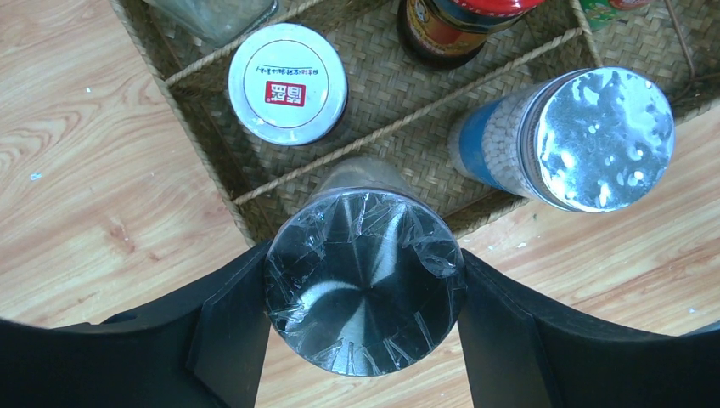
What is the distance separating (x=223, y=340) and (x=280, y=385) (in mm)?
264

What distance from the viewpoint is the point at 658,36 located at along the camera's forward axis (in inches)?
10.89

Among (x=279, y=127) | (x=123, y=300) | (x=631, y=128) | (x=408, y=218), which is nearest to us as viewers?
(x=408, y=218)

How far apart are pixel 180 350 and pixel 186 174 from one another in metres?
0.252

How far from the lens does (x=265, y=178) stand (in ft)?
0.957

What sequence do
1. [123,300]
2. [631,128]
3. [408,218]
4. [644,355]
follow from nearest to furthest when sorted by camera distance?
[644,355], [408,218], [631,128], [123,300]

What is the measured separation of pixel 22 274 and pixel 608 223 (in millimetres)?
491

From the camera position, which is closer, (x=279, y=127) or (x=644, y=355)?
(x=644, y=355)

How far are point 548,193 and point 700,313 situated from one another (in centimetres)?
29.1

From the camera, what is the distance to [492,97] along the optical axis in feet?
0.931

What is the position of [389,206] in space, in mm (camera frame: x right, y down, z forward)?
(7, -1, 117)

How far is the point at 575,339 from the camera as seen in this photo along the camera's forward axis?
2.40 inches

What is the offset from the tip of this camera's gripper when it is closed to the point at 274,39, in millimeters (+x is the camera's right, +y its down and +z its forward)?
(-46, -103, 35)

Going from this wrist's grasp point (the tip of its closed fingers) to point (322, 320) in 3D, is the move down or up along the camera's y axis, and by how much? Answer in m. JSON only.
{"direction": "down", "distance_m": 0.020}

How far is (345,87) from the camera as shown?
0.188 meters

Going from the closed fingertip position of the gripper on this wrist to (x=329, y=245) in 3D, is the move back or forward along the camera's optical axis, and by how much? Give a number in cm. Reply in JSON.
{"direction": "back", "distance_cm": 3.0}

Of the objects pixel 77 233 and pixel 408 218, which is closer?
pixel 408 218

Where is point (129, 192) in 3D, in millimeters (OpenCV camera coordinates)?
(-191, -12, 293)

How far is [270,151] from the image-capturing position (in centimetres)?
28.9

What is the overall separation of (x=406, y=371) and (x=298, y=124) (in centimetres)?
23.8

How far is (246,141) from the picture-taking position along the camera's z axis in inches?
11.31

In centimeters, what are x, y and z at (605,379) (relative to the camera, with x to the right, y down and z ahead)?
(3.5, 2.5, 5.3)

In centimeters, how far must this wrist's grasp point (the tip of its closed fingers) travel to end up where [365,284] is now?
2.9

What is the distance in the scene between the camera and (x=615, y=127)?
0.458ft

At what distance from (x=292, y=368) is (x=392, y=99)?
243 mm

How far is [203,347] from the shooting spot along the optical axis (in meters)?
0.081
